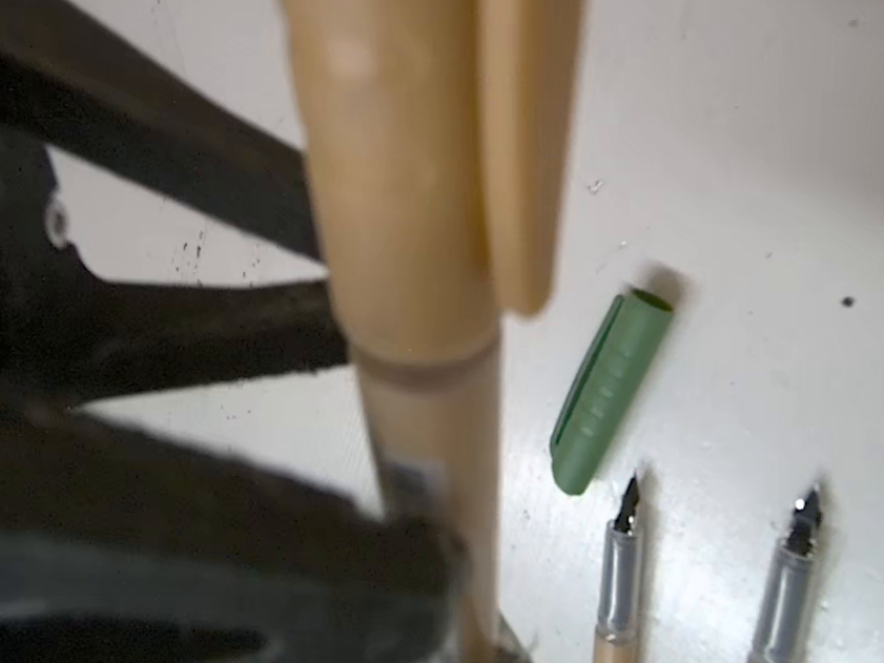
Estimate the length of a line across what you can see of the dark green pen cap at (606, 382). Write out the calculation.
True size ~ 5.8 cm
Edges: (556, 483), (651, 294)
Size in the image = sqrt((651 - 556)**2 + (483 - 294)**2) = 212 px
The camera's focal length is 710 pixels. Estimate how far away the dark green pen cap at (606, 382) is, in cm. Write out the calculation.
Depth = focal length * true size / size in the image = 710 * 5.8 / 212 = 19.4 cm
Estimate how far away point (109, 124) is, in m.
0.076
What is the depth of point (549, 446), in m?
0.216
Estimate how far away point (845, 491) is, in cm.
16.8
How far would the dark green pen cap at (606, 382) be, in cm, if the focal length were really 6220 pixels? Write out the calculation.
Depth = focal length * true size / size in the image = 6220 * 5.8 / 212 = 170.2 cm
